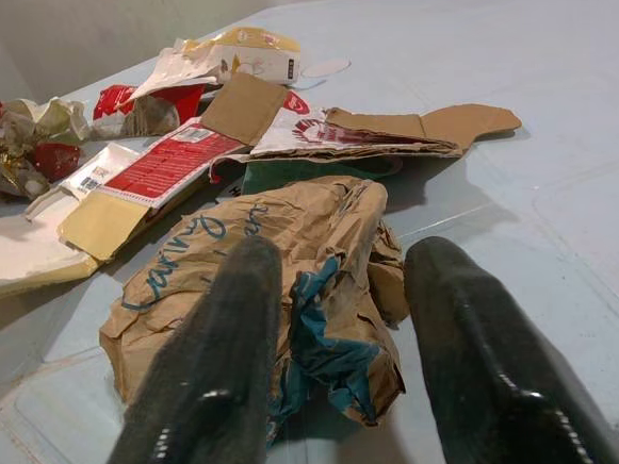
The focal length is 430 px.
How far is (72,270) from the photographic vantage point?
0.726 feet

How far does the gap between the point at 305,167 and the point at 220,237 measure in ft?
0.18

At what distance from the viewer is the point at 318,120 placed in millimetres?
255

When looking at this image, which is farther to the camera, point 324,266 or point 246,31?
point 246,31

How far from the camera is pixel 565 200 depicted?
18.9 centimetres

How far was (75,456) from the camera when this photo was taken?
14.3 cm

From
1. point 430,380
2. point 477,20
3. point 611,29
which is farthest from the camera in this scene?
point 477,20

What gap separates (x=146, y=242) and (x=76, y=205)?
0.09 metres

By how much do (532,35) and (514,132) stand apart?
19.1 cm

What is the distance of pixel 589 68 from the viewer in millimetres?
295

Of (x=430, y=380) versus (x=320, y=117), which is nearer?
(x=430, y=380)

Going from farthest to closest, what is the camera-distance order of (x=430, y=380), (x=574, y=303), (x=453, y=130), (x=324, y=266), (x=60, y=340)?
(x=453, y=130), (x=60, y=340), (x=574, y=303), (x=324, y=266), (x=430, y=380)

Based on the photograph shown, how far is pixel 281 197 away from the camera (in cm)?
17.0

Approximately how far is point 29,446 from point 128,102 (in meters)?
0.30

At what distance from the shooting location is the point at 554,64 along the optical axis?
31.3 centimetres

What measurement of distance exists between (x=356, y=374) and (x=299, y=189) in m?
0.08

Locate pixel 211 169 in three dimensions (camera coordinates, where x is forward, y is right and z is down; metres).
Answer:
(0.187, -0.042, -0.027)

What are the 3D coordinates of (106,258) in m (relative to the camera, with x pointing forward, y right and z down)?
(0.216, -0.101, 0.013)

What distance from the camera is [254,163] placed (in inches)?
7.67

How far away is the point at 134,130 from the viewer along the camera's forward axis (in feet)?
1.26

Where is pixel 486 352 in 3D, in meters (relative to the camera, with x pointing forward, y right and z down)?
(0.063, 0.026, 0.018)

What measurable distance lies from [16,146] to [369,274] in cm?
28.5
